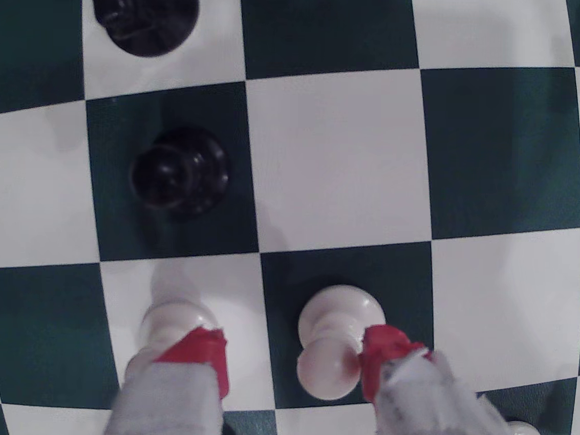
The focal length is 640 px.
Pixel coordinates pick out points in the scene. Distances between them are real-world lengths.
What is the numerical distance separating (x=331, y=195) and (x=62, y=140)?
6.2 cm

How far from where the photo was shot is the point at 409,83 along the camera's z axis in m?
0.130

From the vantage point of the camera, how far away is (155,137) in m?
0.134

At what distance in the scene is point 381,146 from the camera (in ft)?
0.433

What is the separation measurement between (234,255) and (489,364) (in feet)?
0.208

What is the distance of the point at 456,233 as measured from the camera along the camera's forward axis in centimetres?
13.3

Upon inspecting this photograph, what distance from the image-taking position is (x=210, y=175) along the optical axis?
0.126m

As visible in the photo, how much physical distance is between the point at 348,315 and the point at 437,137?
0.138 feet

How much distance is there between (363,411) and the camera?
14.0 centimetres

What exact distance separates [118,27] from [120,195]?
0.131 feet

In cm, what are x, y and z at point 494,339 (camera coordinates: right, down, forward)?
(4.7, 2.8, 13.6)

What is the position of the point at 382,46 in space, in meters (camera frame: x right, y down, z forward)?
(0.019, -0.036, 0.129)

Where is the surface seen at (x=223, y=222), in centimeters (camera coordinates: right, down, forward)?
(-1.4, 0.1, 13.6)

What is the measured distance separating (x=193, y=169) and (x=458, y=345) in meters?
0.071

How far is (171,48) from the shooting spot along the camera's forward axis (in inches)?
5.10

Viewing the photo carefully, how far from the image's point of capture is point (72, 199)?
13.7cm

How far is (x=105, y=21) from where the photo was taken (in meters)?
0.098
